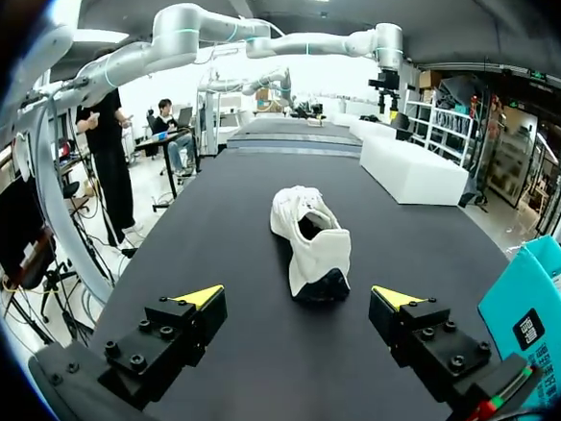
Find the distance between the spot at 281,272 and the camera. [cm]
32.9
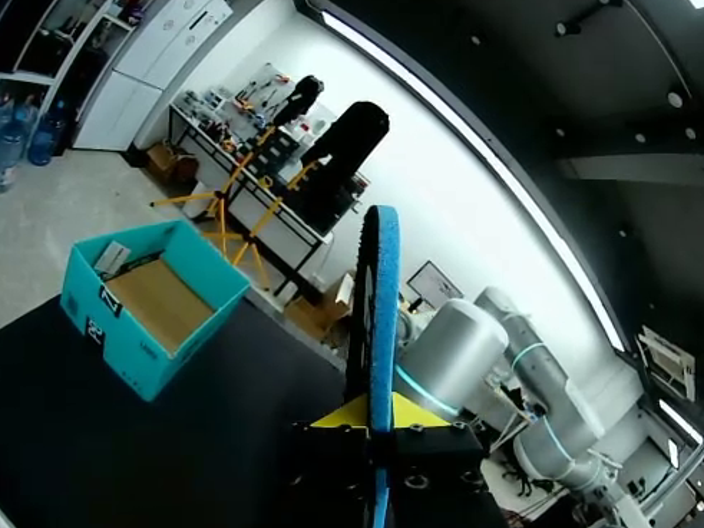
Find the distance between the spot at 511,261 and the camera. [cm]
326.9
